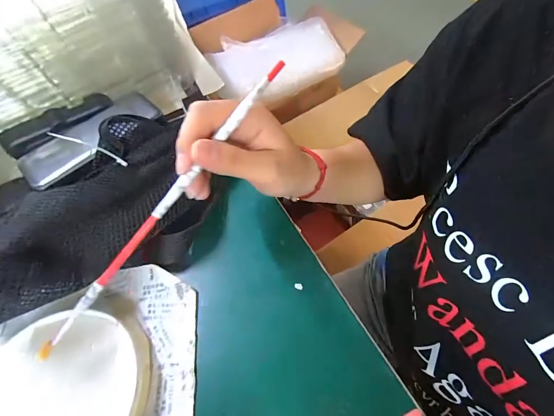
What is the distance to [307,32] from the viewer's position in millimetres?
1131

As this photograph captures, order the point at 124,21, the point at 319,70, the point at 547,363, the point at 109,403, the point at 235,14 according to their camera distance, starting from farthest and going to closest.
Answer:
the point at 235,14 > the point at 319,70 > the point at 124,21 > the point at 109,403 > the point at 547,363

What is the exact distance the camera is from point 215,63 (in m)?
1.138

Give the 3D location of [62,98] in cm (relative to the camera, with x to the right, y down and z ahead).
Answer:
(-21.6, -11.2, 34.6)

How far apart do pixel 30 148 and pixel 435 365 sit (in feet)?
1.461

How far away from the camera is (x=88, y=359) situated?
0.809 feet

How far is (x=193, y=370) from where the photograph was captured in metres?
0.239

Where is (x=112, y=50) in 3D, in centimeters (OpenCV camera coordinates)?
(-16.7, -16.2, 34.4)

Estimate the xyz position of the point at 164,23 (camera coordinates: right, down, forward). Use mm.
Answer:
(-121, -204, 362)

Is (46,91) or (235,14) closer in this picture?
(46,91)

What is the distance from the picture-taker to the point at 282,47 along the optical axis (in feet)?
3.846

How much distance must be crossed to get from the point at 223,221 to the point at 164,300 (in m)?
0.083

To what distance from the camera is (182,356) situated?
24.6 centimetres

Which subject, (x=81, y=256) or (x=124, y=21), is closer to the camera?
(x=81, y=256)

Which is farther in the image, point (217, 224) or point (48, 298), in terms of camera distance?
point (217, 224)

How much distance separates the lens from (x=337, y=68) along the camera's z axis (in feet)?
3.506

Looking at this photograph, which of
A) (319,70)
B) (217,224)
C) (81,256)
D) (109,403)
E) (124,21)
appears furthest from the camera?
(319,70)

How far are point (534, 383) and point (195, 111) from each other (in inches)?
11.57

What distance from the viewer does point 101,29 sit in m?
0.327

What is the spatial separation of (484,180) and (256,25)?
1245 millimetres

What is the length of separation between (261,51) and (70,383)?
1.151 m

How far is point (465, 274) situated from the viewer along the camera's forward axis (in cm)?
23.6

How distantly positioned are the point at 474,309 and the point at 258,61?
3.775 ft
